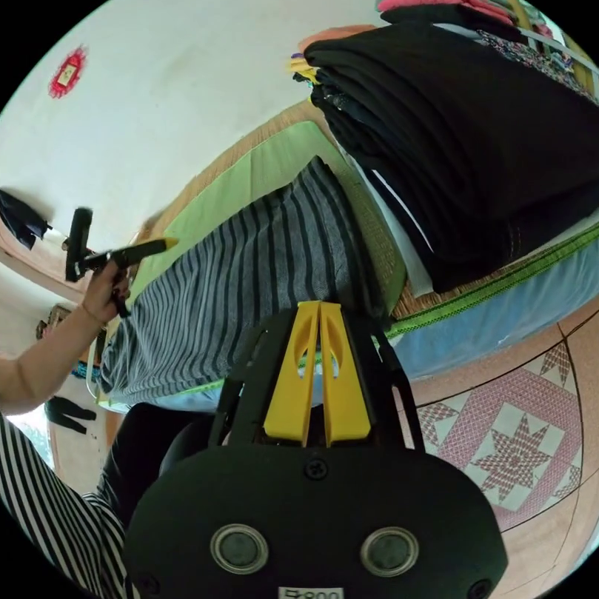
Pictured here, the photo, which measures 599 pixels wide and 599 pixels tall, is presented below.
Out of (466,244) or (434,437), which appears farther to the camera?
(434,437)

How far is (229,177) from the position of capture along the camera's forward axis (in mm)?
722

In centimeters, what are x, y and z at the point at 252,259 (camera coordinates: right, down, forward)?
(-8.7, -7.3, 38.0)

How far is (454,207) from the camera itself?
5.63 inches

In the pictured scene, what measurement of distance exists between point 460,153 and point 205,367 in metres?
0.444

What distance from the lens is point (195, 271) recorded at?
0.521 meters

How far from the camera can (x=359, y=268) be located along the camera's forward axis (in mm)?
249

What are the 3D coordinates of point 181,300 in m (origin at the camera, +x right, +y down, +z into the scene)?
(-0.315, -0.001, 0.515)

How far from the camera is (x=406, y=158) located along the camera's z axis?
17.3 cm

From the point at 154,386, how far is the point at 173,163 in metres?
1.168

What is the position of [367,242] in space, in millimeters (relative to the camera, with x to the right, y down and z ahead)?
(100, -85, 294)

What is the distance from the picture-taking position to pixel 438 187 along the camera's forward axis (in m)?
0.149

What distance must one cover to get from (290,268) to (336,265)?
0.086 meters

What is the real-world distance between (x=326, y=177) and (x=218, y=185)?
1.984ft

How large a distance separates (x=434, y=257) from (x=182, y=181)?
1.392 metres

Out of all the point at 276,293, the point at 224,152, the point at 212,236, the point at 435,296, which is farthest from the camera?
the point at 224,152

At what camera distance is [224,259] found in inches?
17.58

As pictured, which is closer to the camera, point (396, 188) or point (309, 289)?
point (396, 188)

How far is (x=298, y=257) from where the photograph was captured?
1.051ft

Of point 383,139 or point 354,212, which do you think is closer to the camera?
point 383,139

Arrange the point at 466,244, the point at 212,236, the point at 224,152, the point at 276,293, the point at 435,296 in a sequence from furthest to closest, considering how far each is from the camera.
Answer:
the point at 224,152, the point at 212,236, the point at 276,293, the point at 435,296, the point at 466,244

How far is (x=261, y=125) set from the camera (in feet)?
2.914

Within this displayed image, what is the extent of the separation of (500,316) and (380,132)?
0.273 meters
